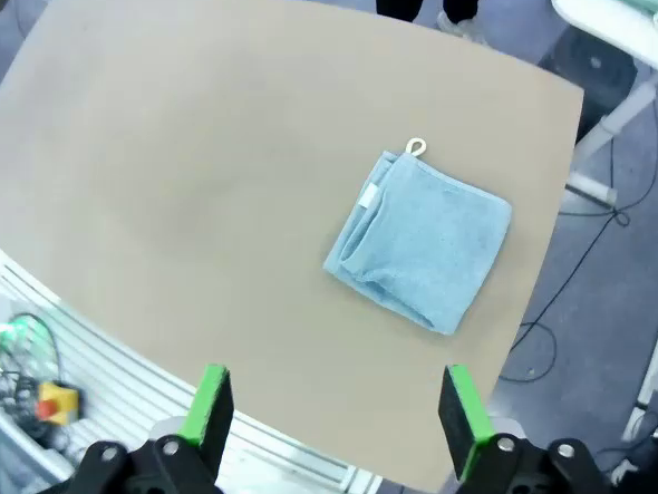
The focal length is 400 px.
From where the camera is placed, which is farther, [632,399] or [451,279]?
[632,399]

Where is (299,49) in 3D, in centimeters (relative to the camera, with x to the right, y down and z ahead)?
(-4.5, -29.4, 55.3)

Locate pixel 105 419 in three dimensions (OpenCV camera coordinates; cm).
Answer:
(-45.9, 34.7, 68.2)

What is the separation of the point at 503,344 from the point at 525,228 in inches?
5.85

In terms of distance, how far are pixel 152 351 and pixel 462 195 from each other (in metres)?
0.469

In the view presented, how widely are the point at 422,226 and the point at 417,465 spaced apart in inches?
11.89

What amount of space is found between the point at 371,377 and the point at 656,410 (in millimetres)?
1475

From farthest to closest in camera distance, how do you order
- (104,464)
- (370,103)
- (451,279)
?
(370,103) → (451,279) → (104,464)

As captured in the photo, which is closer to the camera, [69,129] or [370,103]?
[370,103]

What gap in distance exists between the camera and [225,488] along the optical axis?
24.54 inches

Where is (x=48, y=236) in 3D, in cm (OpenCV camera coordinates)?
(-49.9, -2.2, 59.8)

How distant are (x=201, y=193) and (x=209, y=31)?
11.34 inches

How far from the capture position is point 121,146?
589 millimetres

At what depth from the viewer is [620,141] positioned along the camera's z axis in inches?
50.16

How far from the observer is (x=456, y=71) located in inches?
20.01

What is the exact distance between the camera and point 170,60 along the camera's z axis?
596 mm

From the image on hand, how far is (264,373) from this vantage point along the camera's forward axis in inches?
19.71

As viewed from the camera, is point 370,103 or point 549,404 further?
point 549,404

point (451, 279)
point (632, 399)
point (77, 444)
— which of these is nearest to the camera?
point (451, 279)

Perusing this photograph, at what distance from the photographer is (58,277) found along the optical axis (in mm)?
581

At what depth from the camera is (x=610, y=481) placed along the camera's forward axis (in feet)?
3.618

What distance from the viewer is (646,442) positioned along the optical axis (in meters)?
1.102

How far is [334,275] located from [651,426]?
61.44 inches
